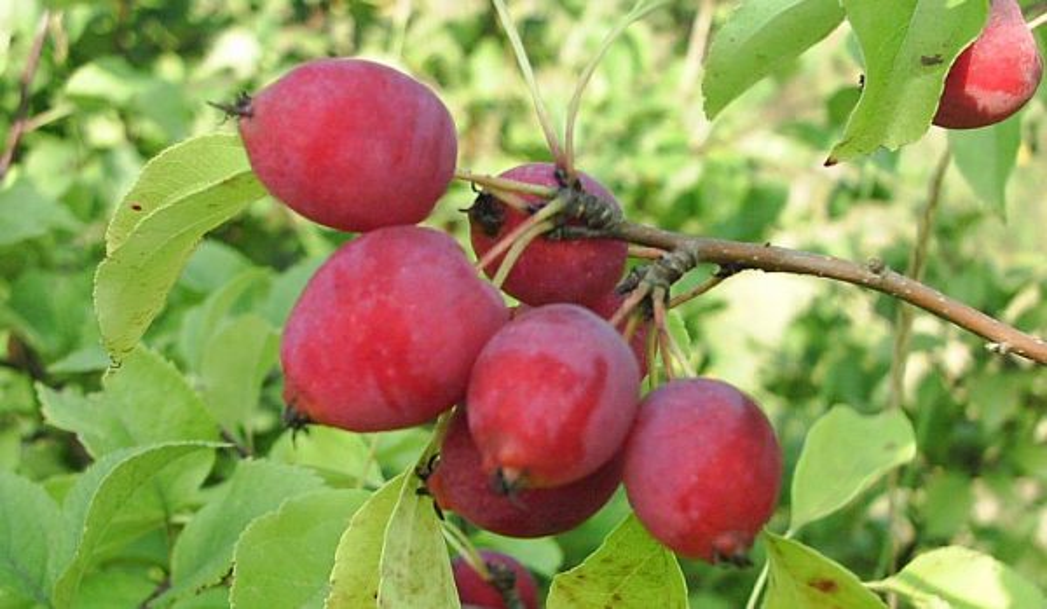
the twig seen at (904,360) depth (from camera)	58.5 cm
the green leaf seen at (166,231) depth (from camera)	38.6 cm
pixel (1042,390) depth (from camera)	79.1 cm
